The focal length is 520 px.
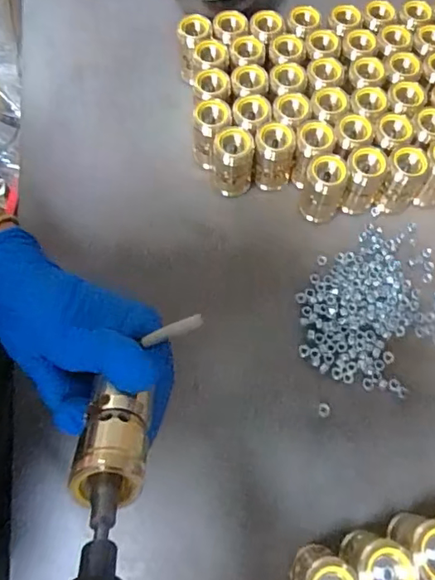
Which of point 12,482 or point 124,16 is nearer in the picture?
point 12,482

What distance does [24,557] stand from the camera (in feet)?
1.222

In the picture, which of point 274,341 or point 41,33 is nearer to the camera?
point 274,341

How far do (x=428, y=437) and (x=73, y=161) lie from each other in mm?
356

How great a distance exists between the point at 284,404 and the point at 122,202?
20.7cm

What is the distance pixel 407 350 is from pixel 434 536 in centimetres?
12.3

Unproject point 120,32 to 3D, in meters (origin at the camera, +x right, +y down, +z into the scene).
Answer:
(-0.097, -0.258, 0.495)

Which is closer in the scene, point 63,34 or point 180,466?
point 180,466

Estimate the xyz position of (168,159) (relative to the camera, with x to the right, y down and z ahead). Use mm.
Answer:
(-42, -116, 449)

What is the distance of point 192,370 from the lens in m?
0.390

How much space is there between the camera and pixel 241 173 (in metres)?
0.408

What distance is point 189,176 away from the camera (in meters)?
0.445

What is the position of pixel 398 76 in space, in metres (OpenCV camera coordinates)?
(0.151, -0.178, 0.403)

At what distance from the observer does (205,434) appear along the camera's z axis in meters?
0.380

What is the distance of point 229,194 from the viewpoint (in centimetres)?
43.8

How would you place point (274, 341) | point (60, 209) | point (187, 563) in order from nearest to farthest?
point (187, 563) → point (274, 341) → point (60, 209)

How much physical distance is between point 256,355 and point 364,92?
0.743 feet

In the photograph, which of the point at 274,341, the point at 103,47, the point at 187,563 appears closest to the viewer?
the point at 187,563

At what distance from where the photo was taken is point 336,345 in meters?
0.394

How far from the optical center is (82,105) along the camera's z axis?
47.2cm

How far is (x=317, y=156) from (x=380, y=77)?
98 mm

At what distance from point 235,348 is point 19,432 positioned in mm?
155

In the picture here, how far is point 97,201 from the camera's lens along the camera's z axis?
44.1 cm
